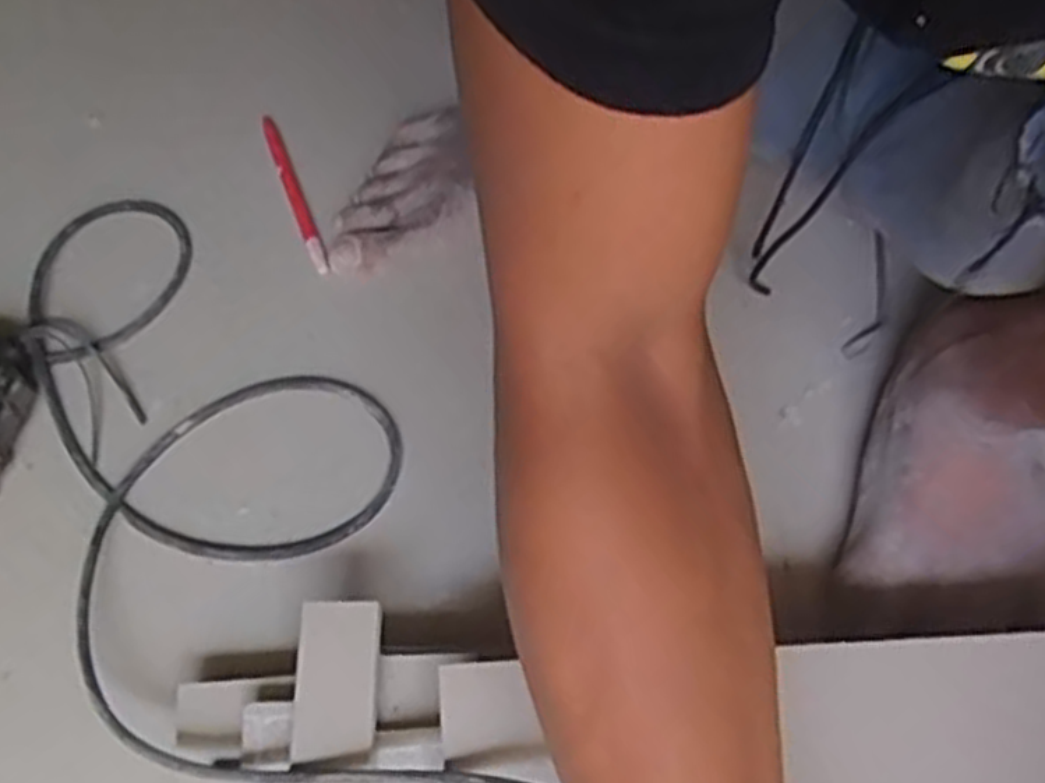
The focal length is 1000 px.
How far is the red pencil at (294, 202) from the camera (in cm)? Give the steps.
Edges: (264, 116), (325, 273)
Real size across the line of sight ≈ 11.3 cm
Apparent size = √((325 - 264)² + (273 - 116)²) = 168 px
Depth = focal length · real size / apparent size = 1000 · 11.3 / 168 = 67.3 cm
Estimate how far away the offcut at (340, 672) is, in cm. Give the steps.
Edges: (339, 600), (331, 760)
Real size across the line of sight ≈ 7.7 cm
Apparent size = √((339 - 331)² + (760 - 600)²) = 160 px
Depth = focal length · real size / apparent size = 1000 · 7.7 / 160 = 48.1 cm
